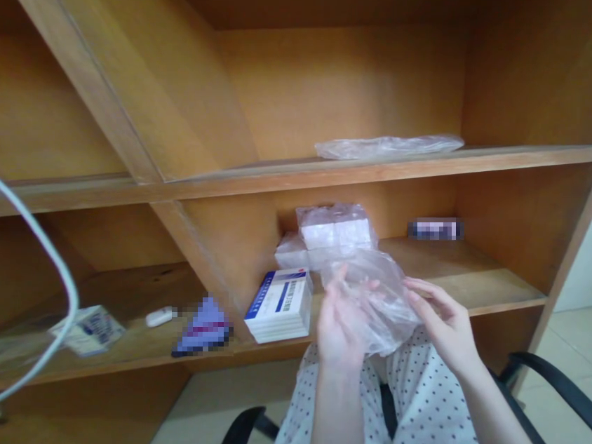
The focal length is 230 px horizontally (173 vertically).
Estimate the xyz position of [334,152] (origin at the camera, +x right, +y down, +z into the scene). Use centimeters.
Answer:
(5.7, -14.1, 34.4)

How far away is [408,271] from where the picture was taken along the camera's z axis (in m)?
0.490

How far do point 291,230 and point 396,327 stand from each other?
0.446 meters

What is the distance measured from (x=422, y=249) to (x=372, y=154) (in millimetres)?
407

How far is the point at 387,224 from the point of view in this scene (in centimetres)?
64.4

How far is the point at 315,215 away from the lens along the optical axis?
536 mm

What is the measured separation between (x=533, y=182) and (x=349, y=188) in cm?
41.3

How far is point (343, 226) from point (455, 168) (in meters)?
0.308

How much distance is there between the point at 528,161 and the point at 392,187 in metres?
0.384

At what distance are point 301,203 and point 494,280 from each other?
1.680ft

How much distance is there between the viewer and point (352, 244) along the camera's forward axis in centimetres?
52.3

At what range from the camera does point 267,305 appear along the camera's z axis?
39.6cm

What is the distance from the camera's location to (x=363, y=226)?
0.495 metres

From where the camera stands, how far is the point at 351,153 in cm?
33.6

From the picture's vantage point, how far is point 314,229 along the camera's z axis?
0.510m

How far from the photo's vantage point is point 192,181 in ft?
0.888

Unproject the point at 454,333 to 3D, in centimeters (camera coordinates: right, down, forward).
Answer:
(16.7, 16.2, 21.4)

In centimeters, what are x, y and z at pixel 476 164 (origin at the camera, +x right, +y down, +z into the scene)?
(20.1, -8.8, 21.3)
